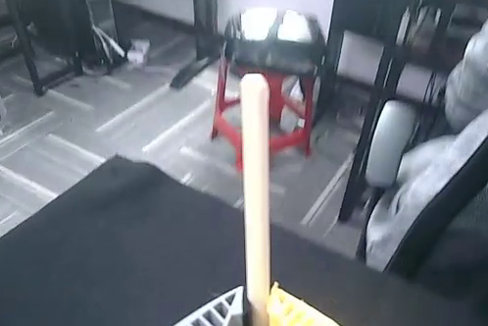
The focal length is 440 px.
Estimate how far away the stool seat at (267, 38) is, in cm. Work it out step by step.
Actual size ≈ 33.1 cm
Edges: (225, 32), (325, 48)
Size in pixels = √((325 - 225)² + (48 - 32)²) = 101 px
Distance from the camera = focal length × actual size / size in pixels = 440 × 33.1 / 101 = 144.2 cm
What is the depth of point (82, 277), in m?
0.47
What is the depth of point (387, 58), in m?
1.21
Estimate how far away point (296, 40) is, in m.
1.42
